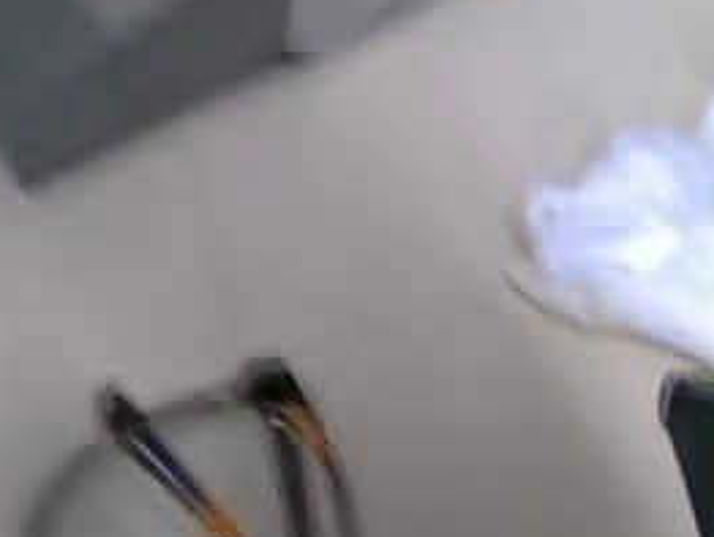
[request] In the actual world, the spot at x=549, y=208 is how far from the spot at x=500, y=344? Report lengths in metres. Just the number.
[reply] 0.028
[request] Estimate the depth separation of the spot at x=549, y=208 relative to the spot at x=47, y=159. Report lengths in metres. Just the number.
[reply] 0.029
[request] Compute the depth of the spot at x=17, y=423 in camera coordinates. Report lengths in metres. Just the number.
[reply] 0.153
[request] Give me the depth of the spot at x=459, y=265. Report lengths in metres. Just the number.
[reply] 0.203
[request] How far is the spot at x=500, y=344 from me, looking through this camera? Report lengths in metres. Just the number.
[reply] 0.198
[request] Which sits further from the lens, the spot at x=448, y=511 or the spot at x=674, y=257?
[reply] spot at x=674, y=257
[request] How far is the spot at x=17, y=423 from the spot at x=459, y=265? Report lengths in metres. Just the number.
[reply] 0.087
